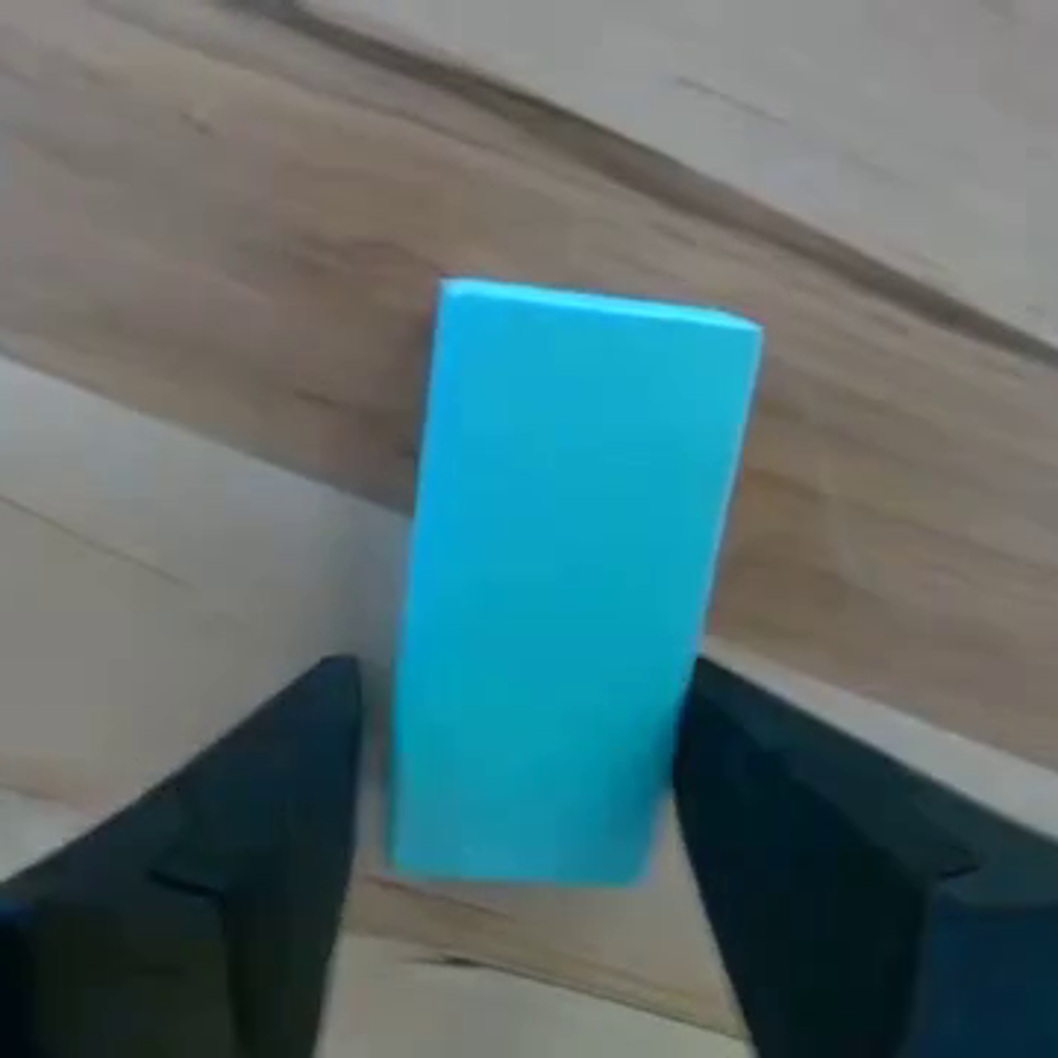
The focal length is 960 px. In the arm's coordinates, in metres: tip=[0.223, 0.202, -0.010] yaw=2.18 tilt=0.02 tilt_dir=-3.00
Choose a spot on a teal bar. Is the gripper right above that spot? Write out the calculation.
Teal bar: at (562, 574)
Spot straight below the gripper: (524, 695)
Error right in the image ≈ 0.002 m
Error up in the image ≈ 0.019 m
Image right, in the arm's axes = (cos(yaw), sin(yaw)) = (cos(2.18), sin(2.18)) = (-0.572, 0.820)
Image up, in the arm's axes = (-sin(yaw), cos(yaw)) = (-0.820, -0.572)
Move = error right * image right + error up * image up = 0.002 * (-0.572, 0.820) + 0.019 * (-0.820, -0.572) = (-0.017, -0.009) m
Goal = tip + move = (0.223, 0.202) + (-0.017, -0.009) = (0.206, 0.193) m
Distance to move = sqrt((-0.017)^2 + (-0.009)^2) = 0.019 m
Lined up (within 0.02 m)? 0.019 < 0.02, so yes
